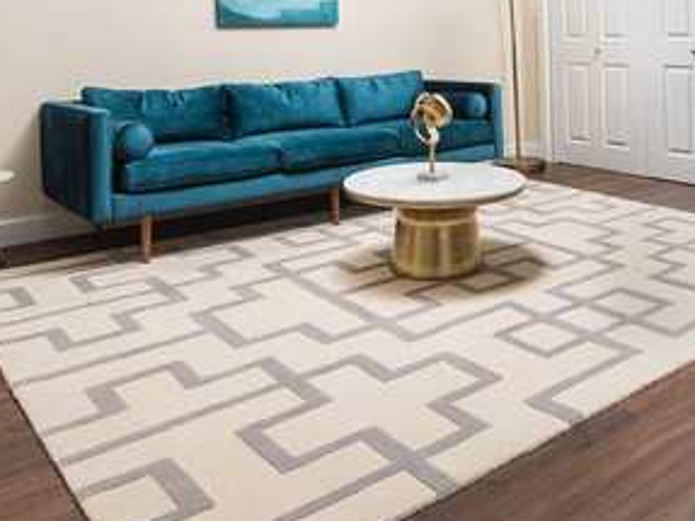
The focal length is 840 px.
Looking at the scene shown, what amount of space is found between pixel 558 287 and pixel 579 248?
0.62 metres

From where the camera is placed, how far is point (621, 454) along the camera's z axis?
2083mm

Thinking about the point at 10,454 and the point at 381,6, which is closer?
the point at 10,454

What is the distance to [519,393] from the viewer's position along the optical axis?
2.45m

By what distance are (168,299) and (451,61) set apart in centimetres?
328

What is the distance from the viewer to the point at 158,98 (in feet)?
15.5

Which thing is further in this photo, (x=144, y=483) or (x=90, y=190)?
(x=90, y=190)

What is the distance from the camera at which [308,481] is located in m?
2.11

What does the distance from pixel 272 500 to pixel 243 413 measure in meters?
0.49

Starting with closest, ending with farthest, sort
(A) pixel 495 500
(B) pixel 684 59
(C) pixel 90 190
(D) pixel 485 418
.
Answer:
1. (A) pixel 495 500
2. (D) pixel 485 418
3. (C) pixel 90 190
4. (B) pixel 684 59

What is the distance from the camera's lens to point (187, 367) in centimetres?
288

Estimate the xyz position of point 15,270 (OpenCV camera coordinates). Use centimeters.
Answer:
(-149, 2, 426)

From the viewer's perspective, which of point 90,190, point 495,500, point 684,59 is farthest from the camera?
point 684,59

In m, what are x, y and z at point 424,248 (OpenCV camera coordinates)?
(0.34, -0.05, 3.60)

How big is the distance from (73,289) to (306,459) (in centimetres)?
199

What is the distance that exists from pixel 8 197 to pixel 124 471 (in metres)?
2.85

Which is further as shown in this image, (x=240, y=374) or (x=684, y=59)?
(x=684, y=59)

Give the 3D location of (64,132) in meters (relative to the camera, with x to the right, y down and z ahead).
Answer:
(-1.31, -0.62, 4.25)

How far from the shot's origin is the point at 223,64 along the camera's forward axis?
5158 mm

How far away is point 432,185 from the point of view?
3.62 metres

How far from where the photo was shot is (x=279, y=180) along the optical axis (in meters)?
4.56

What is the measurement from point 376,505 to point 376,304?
55.9 inches

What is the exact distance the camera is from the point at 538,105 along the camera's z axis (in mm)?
6389
